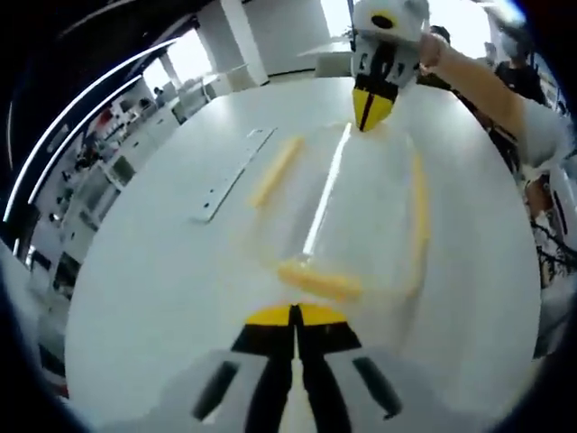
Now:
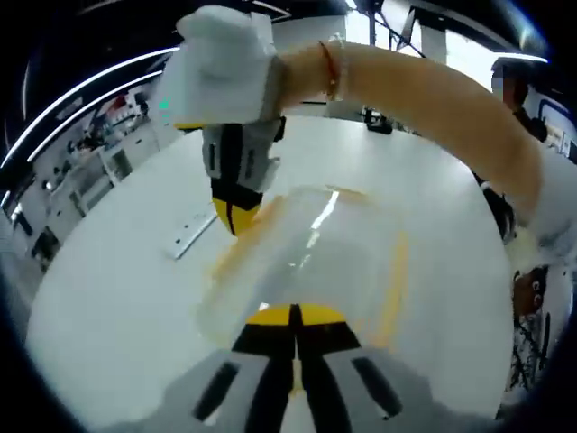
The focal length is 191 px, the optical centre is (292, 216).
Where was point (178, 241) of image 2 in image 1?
[206, 205]
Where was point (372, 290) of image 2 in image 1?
[401, 208]
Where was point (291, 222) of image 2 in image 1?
[313, 164]
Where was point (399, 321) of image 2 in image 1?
[432, 234]
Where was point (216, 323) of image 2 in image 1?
[261, 267]
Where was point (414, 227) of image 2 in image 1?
[425, 155]
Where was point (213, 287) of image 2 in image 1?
[251, 234]
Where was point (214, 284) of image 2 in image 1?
[251, 232]
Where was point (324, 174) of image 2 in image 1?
[332, 122]
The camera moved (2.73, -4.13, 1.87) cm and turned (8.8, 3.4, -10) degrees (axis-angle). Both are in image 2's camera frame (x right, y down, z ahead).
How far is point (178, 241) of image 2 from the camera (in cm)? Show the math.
Same point in image 1: (206, 205)
Lens distortion: too large to triangulate
Depth: about 28.3 cm
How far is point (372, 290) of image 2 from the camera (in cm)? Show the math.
Same point in image 1: (401, 208)
Lens distortion: too large to triangulate
Depth: about 20.1 cm
